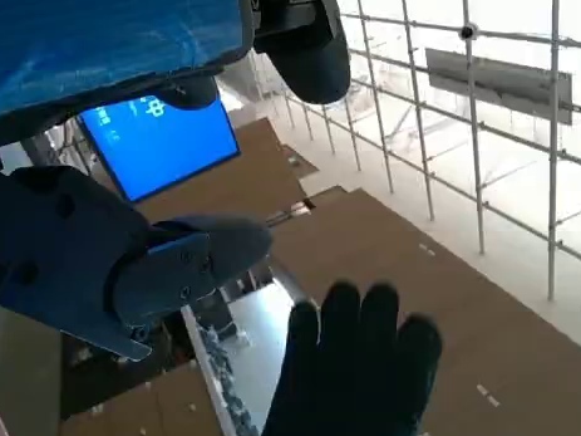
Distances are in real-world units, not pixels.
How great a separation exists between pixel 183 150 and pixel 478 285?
1.879 m

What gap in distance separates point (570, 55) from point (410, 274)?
1.398m

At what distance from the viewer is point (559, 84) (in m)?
2.689

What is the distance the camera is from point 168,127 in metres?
1.319

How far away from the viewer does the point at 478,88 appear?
10.440 feet

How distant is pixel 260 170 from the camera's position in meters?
3.234

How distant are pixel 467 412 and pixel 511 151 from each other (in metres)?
1.779

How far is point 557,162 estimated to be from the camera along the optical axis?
2.914m

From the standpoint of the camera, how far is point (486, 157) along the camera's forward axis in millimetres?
3369

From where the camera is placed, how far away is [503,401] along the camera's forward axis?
2051mm

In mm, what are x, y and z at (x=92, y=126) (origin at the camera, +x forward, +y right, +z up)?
(1228, -513, 237)

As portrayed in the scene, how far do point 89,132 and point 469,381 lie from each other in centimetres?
182.3

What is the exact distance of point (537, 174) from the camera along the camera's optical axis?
305.4 centimetres

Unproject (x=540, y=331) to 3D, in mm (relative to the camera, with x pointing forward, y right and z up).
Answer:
(2303, 1114, -504)

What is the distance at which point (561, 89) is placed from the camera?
2.684 m

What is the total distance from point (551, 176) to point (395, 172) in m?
1.407

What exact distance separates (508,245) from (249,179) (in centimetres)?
174.8

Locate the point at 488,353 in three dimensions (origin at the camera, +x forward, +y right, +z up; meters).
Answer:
(2.263, 0.872, -0.597)
